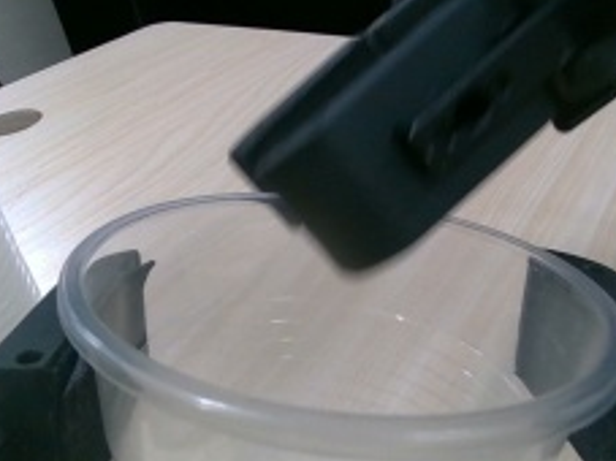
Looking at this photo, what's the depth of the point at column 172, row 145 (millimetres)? 381 mm
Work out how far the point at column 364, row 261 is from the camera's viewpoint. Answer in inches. 3.5 in
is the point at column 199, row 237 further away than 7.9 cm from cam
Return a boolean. true
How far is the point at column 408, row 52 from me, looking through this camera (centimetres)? 8.1 cm
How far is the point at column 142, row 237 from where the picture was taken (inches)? 3.9 in
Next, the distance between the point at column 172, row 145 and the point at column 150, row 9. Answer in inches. 45.3 in
